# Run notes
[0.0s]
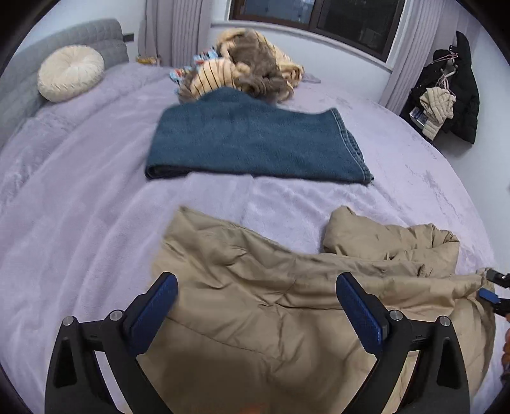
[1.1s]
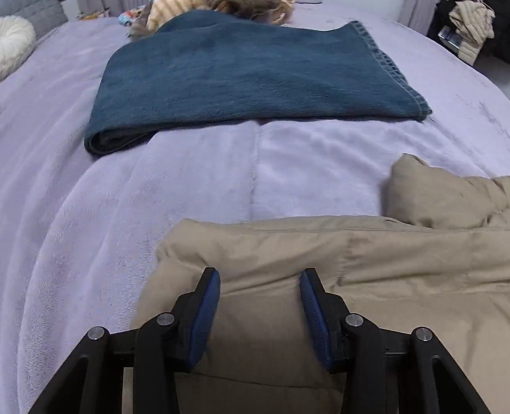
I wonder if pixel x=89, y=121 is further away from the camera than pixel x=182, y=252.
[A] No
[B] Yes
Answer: [B]
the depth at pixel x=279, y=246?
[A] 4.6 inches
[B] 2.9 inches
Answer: [A]
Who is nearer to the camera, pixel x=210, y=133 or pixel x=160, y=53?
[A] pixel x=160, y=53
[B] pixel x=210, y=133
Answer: [B]
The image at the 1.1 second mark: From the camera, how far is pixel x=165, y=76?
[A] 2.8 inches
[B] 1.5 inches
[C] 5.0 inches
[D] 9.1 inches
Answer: [D]
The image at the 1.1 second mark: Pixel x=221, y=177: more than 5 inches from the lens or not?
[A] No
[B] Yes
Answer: [B]
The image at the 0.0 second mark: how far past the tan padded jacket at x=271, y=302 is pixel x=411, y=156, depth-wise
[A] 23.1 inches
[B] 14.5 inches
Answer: [B]
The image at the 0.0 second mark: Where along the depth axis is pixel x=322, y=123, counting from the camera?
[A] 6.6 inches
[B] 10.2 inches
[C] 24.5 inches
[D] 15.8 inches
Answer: [D]
